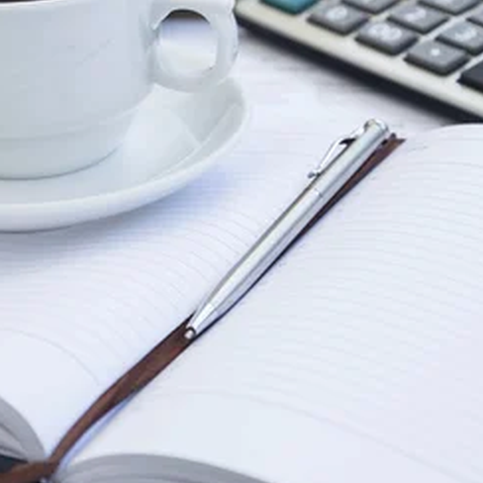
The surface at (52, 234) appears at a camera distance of sixty-four centimetres.
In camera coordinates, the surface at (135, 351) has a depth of fifty-nine centimetres.
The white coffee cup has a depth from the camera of sixty-four centimetres.
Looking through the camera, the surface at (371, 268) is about sixty-one centimetres away.
